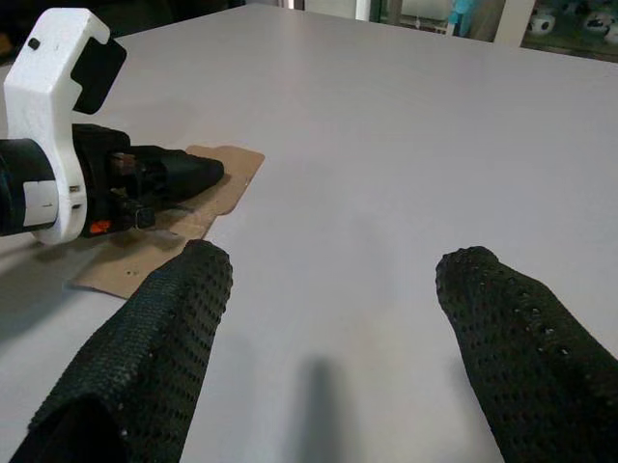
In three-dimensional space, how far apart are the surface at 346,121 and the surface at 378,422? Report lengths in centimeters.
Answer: 27.8 centimeters
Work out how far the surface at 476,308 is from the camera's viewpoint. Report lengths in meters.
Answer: 0.083 meters
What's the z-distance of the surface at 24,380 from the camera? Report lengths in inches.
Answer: 6.9 inches
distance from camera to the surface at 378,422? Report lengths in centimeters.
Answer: 15.9 centimeters
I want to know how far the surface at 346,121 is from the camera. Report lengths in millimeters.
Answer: 370 millimeters
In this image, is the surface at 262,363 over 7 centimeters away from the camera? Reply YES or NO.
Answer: YES
